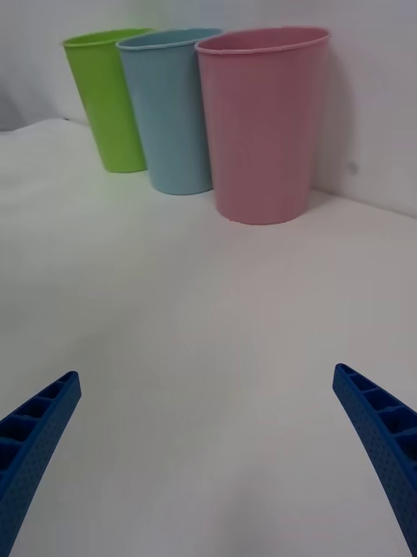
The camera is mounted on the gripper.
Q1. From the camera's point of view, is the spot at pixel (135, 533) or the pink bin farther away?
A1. pink bin

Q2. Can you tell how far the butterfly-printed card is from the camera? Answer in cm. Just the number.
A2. not in frame

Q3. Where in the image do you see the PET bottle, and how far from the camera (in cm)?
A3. no PET bottle in this image

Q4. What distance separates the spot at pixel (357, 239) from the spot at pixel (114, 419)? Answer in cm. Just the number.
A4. 37.1

